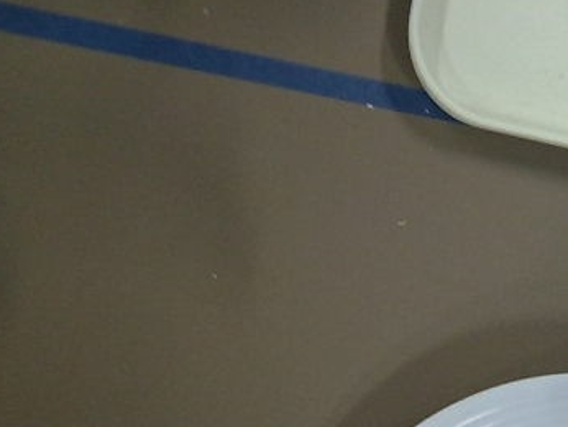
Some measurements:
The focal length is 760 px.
Q: What's the z-distance of the spot at 224,319 from the camera? [cm]
A: 28.7 centimetres from the camera.
Q: what is distance of the spot at 224,408 to the camera
[cm]
A: Roughly 28.4 centimetres.
Q: Need depth of the spot at 96,309 from the camera. [cm]
A: 28.4 centimetres.
Q: Give me the depth of the spot at 86,112. [cm]
A: 28.8 centimetres.
Q: camera to the spot at 222,163 distance pls
[cm]
A: About 29.0 centimetres from the camera.
